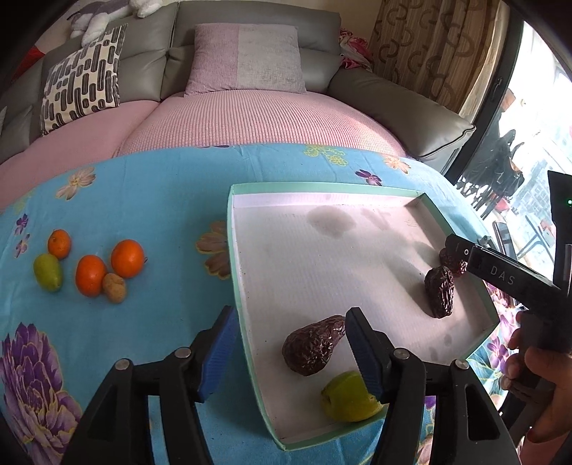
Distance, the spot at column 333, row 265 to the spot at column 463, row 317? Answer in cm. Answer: Going straight from the spot at column 333, row 265 to the spot at column 463, row 317 covers 18.9 cm.
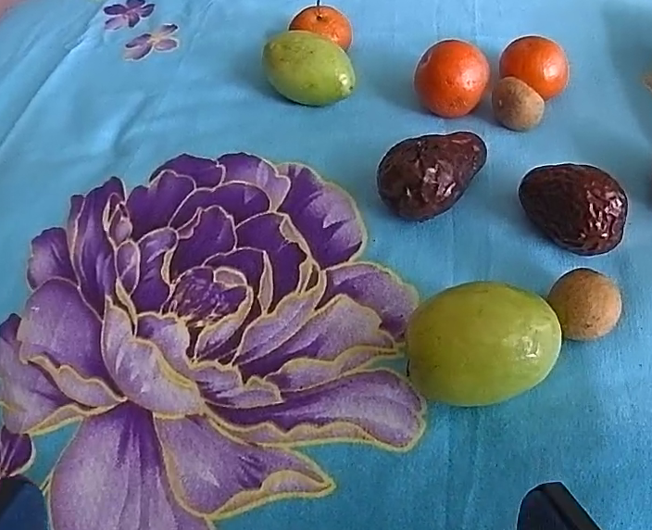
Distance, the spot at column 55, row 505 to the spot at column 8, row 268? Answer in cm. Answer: Going straight from the spot at column 55, row 505 to the spot at column 8, row 268 covers 12.5 cm.
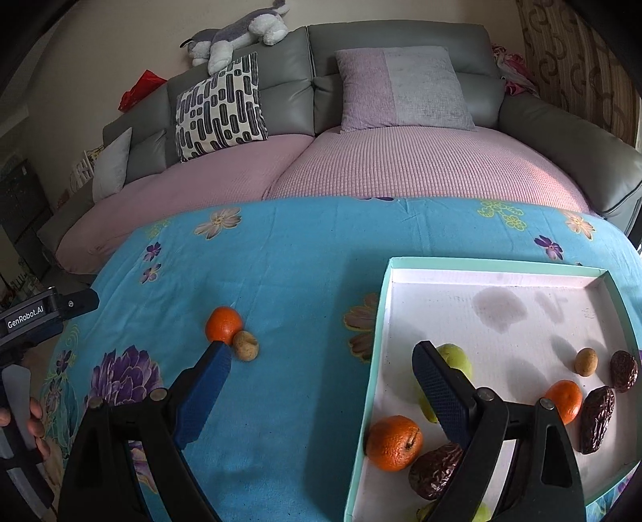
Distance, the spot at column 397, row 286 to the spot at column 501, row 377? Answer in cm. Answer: Going straight from the spot at column 397, row 286 to the spot at column 501, row 377 covers 12.9 cm.
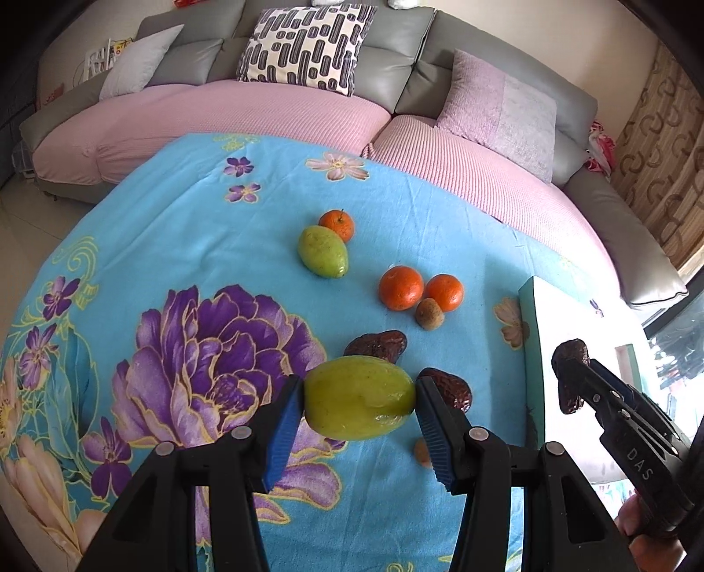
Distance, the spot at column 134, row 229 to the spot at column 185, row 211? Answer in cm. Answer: Going straight from the spot at column 134, row 229 to the spot at column 185, row 211 covers 6.3 cm.
